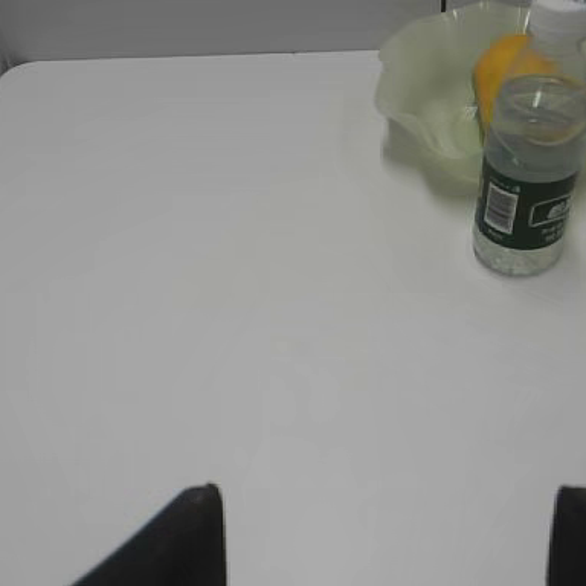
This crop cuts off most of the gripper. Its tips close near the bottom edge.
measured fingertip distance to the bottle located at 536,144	34.1 cm.
